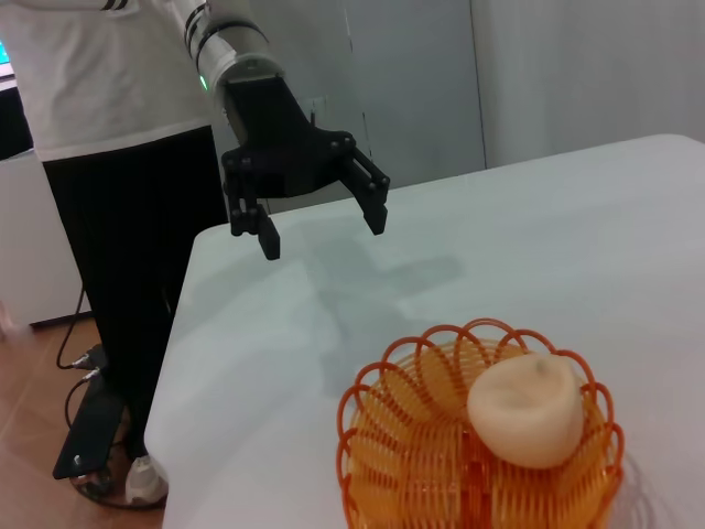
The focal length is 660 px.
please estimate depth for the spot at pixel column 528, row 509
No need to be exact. 32 centimeters
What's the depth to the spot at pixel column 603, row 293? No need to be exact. 53 centimeters
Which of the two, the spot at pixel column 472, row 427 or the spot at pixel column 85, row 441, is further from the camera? The spot at pixel column 85, row 441
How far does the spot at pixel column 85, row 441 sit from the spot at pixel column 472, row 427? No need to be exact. 131 centimeters
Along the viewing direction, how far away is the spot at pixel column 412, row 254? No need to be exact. 64 centimeters
